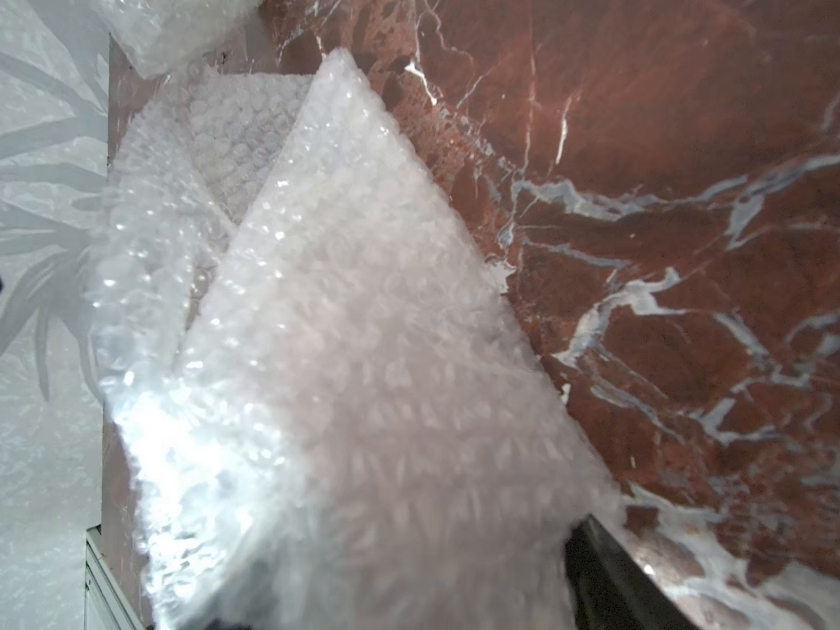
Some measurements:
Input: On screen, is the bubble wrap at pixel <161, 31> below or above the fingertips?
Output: Above
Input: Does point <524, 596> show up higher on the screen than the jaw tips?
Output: No
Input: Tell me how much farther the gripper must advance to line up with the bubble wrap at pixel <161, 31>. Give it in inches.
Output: 6.3 in
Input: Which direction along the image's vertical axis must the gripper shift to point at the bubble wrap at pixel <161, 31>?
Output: Up
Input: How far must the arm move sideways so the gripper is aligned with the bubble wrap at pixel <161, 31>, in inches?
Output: Left by 5.6 in
